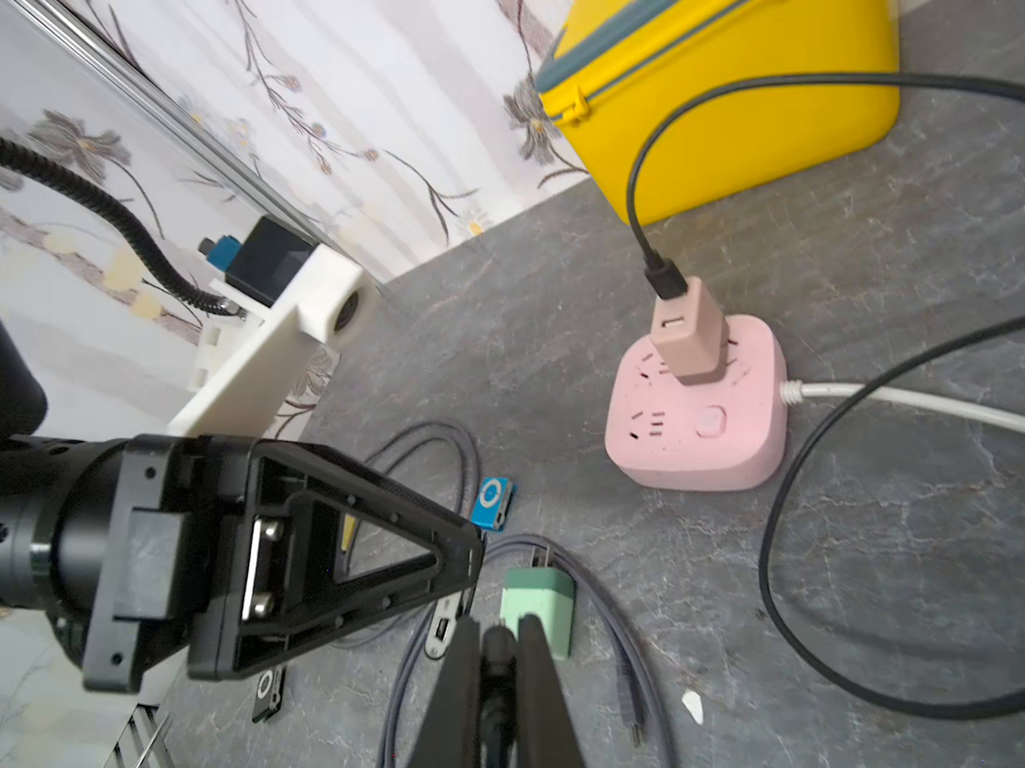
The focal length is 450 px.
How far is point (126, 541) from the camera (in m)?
0.116
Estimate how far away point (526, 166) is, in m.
0.620
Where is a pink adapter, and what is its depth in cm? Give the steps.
Pixel: (694, 434)
Endpoints: (616, 375), (780, 395)
Size in pixels = √((780 - 616)² + (395 - 375)²) = 165 px
Actual size ≈ 9.9 cm
Distance from the camera = focal length · actual size / size in pixels = 450 · 9.9 / 165 = 27.0 cm
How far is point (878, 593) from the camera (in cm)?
19.3
